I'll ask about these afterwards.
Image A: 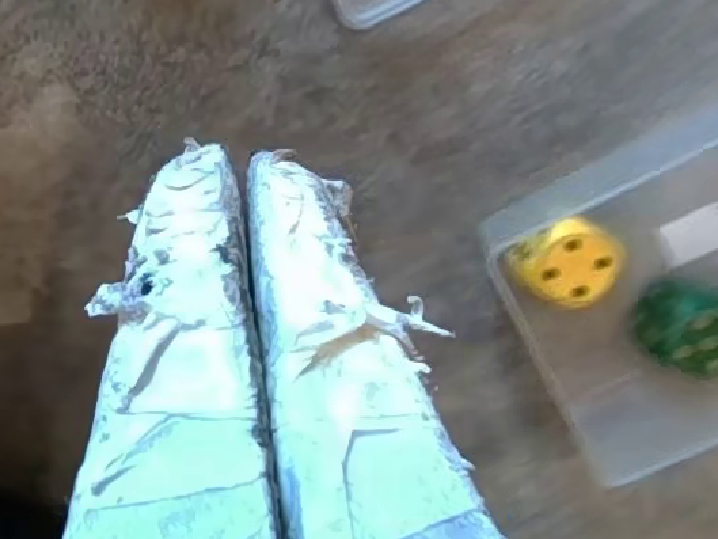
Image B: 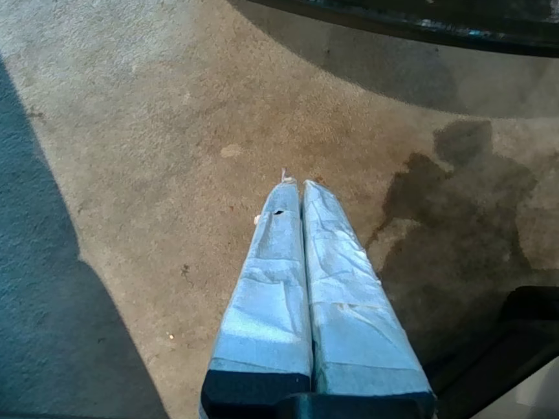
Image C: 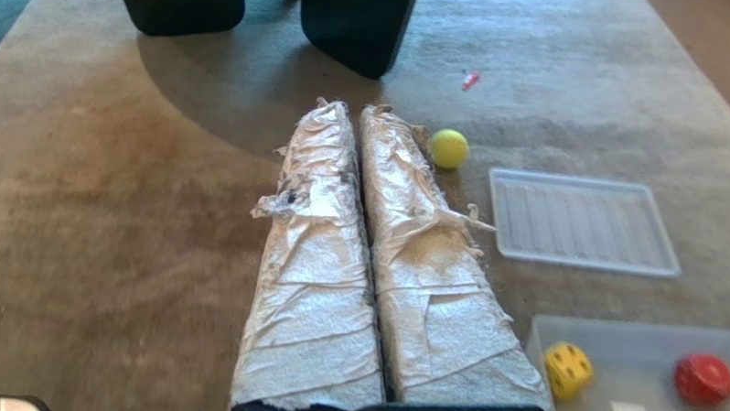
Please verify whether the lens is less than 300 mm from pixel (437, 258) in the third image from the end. No
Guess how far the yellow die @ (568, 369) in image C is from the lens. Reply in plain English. Close to 780 mm.
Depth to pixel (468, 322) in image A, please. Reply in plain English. Depth: 635 mm.
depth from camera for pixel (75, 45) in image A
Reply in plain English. I'd say 546 mm.
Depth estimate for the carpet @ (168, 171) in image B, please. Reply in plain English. 574 mm or so.
